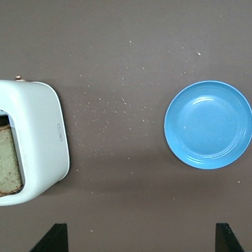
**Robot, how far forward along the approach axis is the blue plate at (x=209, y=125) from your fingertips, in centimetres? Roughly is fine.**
41 centimetres ahead.

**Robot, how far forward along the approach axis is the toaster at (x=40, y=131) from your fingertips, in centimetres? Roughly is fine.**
30 centimetres ahead.

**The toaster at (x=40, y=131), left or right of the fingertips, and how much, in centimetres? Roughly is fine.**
Maybe 21 centimetres to the left.

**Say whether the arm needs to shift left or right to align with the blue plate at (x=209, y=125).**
The answer is right.

